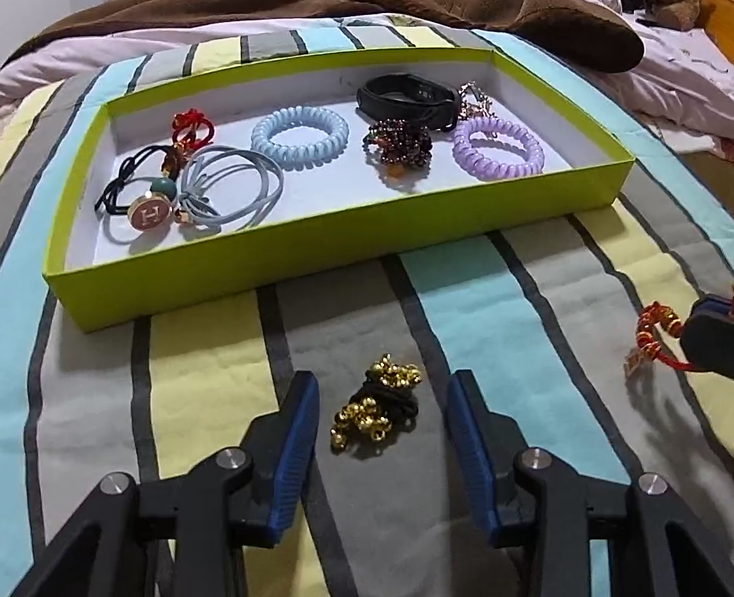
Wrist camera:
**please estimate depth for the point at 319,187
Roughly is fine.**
~0.19 m

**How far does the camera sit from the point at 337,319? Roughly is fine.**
~0.15 m

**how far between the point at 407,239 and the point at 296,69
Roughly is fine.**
~0.15 m

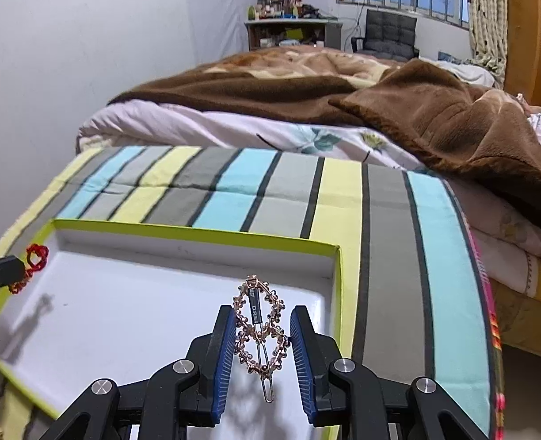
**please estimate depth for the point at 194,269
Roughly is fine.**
~0.20 m

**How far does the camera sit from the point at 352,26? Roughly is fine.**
~1.90 m

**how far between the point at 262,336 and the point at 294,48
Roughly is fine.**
~1.55 m

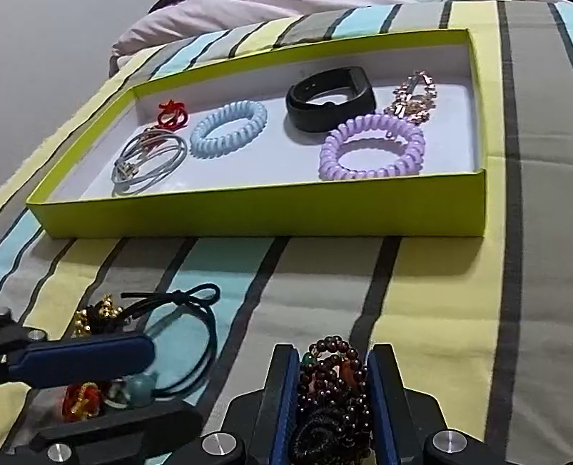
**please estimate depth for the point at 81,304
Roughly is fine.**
~0.22 m

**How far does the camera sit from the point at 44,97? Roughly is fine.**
~1.21 m

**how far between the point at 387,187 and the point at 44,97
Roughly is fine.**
~1.40 m

